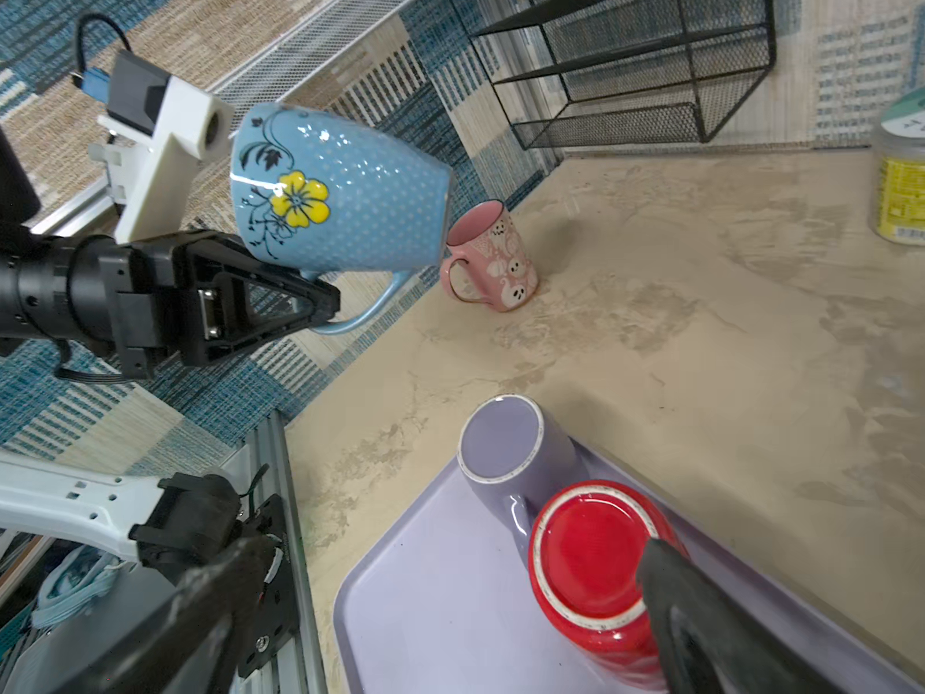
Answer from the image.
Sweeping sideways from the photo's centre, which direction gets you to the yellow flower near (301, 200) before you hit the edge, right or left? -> Left
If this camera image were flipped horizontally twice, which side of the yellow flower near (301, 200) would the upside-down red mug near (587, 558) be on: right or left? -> Right
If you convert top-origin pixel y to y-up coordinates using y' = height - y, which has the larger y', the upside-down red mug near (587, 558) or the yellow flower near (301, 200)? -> The yellow flower
